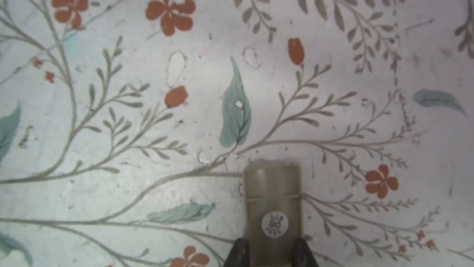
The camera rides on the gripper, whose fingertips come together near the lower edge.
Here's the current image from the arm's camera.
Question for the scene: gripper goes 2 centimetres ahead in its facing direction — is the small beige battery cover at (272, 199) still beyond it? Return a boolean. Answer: False
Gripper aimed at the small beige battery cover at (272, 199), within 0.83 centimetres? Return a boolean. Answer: False
